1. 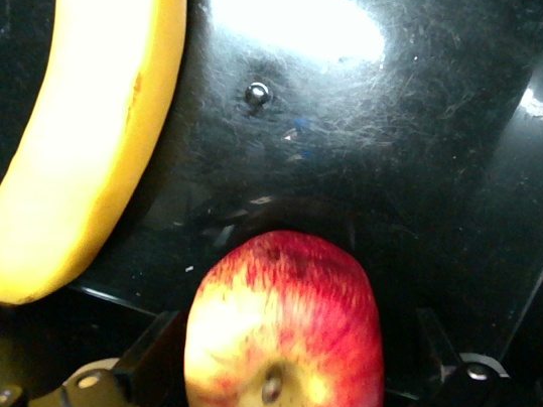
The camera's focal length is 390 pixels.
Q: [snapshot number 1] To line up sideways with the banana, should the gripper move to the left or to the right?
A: left
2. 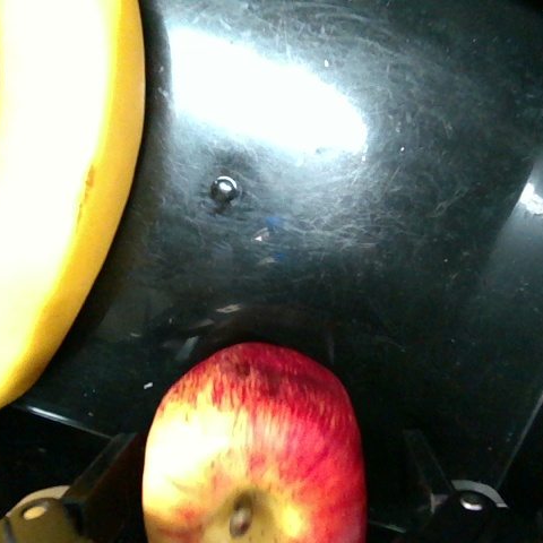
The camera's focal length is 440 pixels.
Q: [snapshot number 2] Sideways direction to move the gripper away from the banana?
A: right
